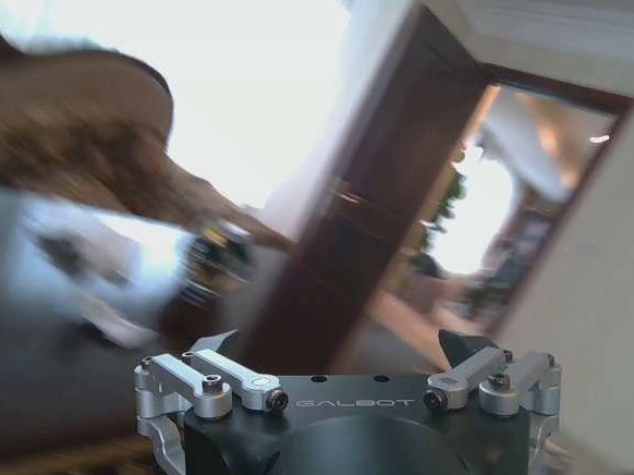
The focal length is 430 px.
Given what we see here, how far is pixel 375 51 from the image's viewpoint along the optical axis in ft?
7.853

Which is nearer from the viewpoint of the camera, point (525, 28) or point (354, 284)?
point (354, 284)

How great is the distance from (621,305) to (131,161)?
2.548 metres

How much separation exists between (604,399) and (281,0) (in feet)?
9.240

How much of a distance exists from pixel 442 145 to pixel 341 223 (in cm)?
70.9

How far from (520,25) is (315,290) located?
7.235 feet

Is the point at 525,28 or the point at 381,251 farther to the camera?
the point at 525,28

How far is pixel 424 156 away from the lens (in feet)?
7.714

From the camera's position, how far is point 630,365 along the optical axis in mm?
2255

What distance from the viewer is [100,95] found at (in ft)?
5.561

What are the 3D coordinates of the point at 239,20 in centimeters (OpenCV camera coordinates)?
(-41.5, -115.6, 227.5)

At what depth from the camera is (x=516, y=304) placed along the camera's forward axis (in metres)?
2.580

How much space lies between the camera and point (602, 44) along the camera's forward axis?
2477mm

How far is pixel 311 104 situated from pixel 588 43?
5.536ft

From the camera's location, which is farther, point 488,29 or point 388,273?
point 488,29

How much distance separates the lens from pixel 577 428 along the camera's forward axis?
241.2cm

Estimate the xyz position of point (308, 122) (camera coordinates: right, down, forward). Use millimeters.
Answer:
(-52, -698, 2607)

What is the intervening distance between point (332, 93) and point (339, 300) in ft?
3.950

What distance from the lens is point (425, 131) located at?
2.332 meters

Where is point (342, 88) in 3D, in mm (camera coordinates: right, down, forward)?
(146, -861, 2482)

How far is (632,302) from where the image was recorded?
7.396ft
